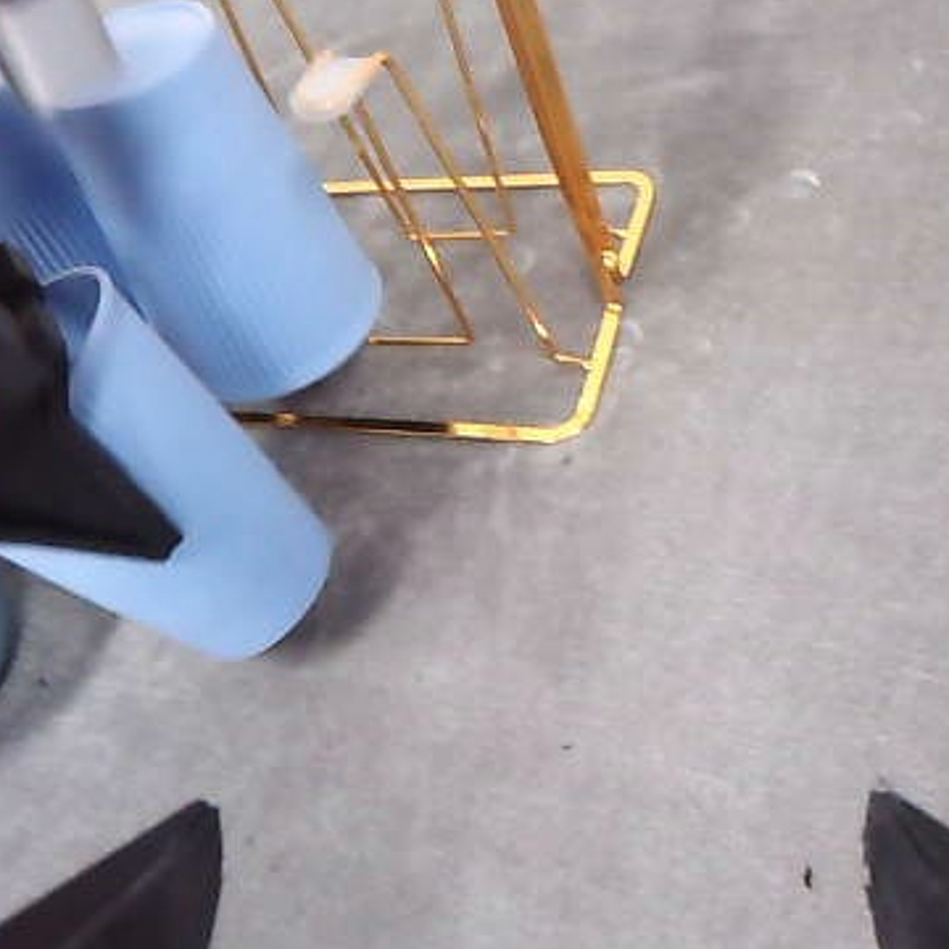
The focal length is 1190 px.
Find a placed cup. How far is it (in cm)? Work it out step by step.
Location: (249, 272)
Endpoints: (124, 75), (315, 379)
Apparent size = sqrt((315 - 124)**2 + (379 - 75)**2) = 359 px
True size ~ 11.1 cm
Depth = focal length * true size / apparent size = 1190 * 11.1 / 359 = 36.8 cm
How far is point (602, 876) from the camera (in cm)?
33.3
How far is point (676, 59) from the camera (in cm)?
50.1
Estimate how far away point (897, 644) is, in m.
0.341
